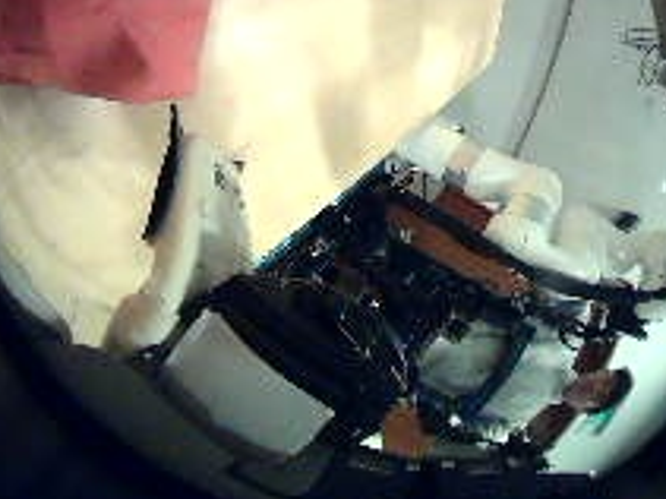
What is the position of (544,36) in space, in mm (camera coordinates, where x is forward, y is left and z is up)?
(420, -823, 680)

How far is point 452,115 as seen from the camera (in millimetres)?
1115

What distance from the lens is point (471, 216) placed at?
1.522 meters

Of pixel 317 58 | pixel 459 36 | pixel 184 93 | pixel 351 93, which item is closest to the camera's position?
pixel 184 93

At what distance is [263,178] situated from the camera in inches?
9.35

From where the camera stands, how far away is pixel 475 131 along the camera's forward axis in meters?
1.113

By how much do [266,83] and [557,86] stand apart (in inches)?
46.11

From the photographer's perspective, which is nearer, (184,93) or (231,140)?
(184,93)

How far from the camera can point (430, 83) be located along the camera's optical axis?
0.958ft

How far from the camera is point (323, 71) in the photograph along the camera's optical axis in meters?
0.175

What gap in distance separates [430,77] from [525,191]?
23.7 cm

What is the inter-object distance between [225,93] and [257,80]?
0.087ft

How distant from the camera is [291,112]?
0.194m

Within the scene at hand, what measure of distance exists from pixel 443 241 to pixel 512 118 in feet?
3.082

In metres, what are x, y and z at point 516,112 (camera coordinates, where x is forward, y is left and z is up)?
(0.829, -0.903, 0.558)

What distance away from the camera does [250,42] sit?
0.405 feet

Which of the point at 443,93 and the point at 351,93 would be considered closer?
the point at 351,93

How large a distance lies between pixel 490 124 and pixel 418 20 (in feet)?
3.829

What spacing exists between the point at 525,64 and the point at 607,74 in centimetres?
37.8

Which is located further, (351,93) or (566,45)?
(566,45)

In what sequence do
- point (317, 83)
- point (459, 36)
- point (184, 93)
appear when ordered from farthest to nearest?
point (459, 36), point (317, 83), point (184, 93)

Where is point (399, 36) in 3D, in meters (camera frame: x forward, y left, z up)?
(0.184, -0.069, 0.226)

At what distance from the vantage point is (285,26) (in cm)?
12.4
